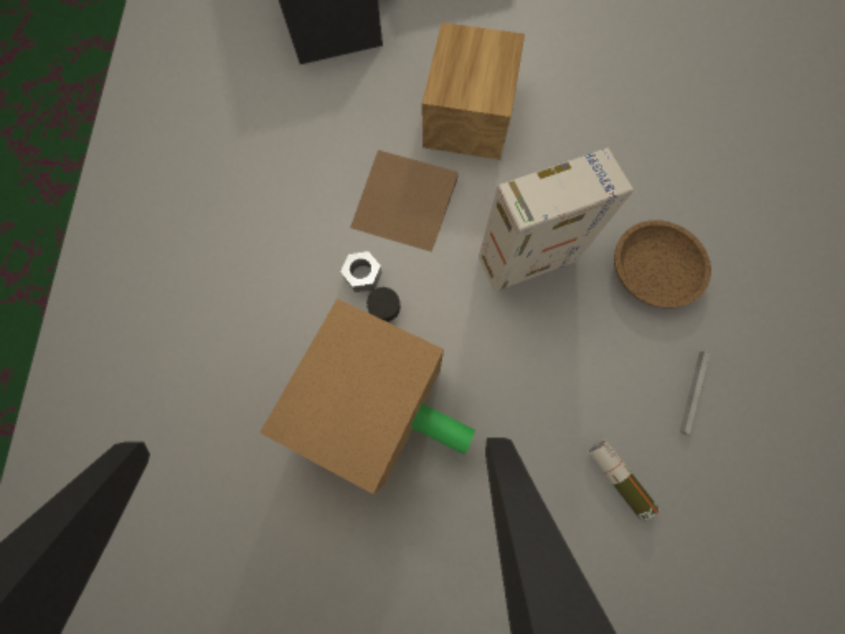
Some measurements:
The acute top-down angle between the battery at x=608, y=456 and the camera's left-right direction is 55 deg.
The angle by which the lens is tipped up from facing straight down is 17 deg.
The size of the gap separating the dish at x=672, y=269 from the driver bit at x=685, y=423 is 3.4 centimetres.
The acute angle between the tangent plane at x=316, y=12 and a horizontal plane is 90 deg.
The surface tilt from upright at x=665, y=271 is 90 deg.
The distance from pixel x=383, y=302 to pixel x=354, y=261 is 4.0 centimetres.
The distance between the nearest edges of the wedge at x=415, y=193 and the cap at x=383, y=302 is 4.2 centimetres.
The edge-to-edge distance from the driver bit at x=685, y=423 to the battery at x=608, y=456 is 4.7 centimetres.
